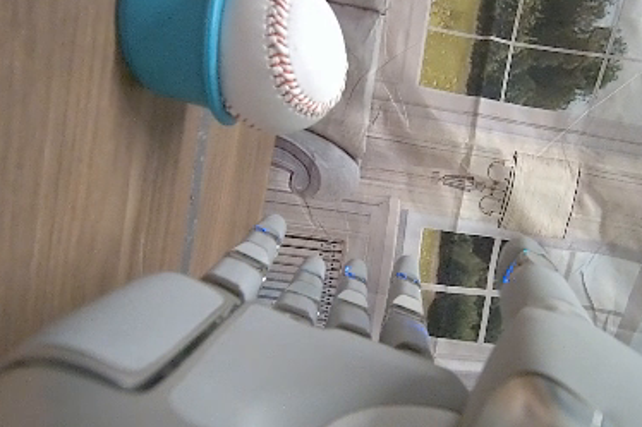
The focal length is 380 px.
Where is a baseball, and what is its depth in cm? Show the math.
Location: (284, 48)
Opposite edges: (220, 48), (344, 48)
Size in the image = 344 - 220 = 124 px
Physical size ≈ 5.8 cm
Depth = focal length · physical size / size in the image = 380 · 5.8 / 124 = 17.8 cm
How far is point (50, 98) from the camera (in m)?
0.138
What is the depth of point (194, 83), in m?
0.175
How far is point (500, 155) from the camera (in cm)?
57.5
